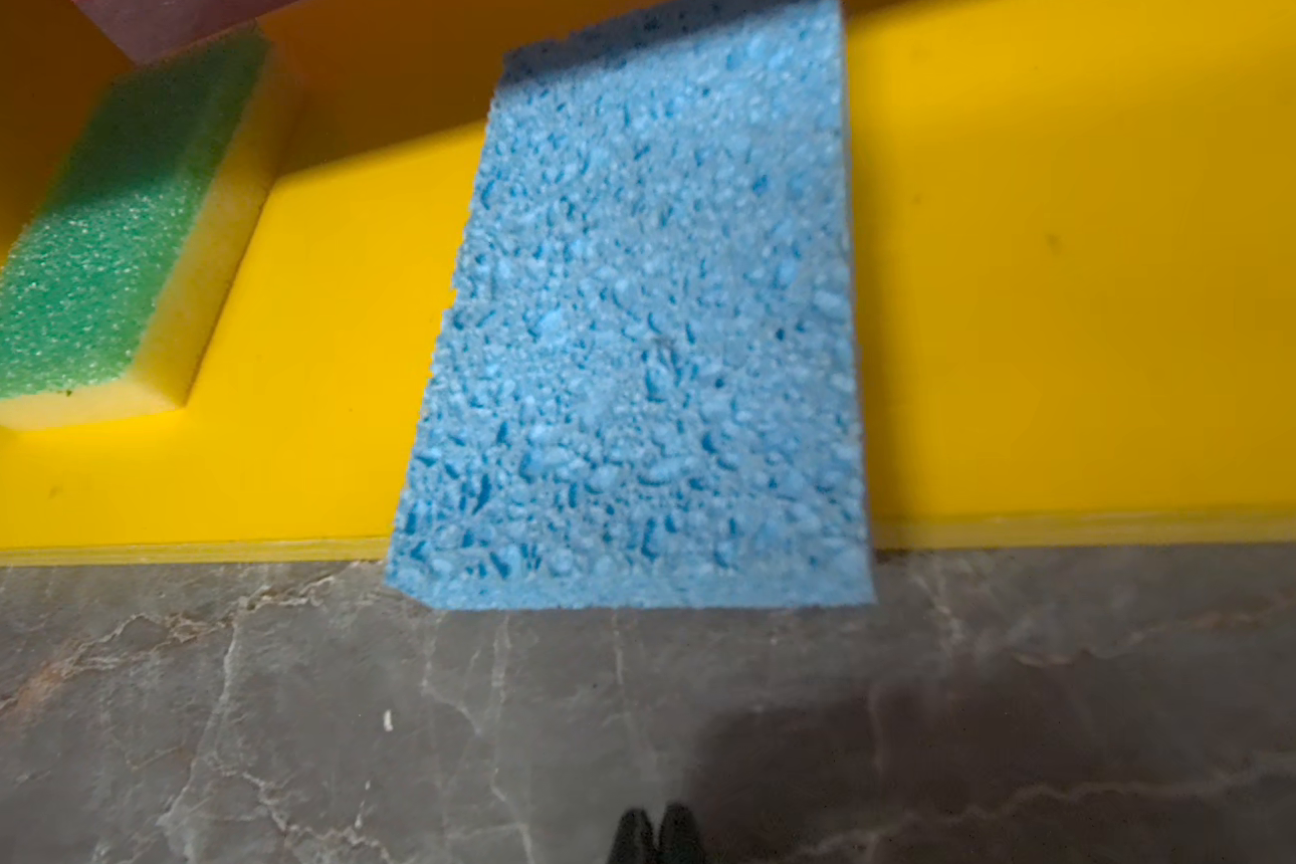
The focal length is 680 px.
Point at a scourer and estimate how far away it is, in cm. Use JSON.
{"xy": [84, 347], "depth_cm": 16.2}
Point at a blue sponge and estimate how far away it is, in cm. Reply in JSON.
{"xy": [640, 435], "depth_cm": 10.5}
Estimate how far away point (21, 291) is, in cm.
18.6
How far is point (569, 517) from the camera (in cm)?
10.3
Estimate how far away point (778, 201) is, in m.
0.11
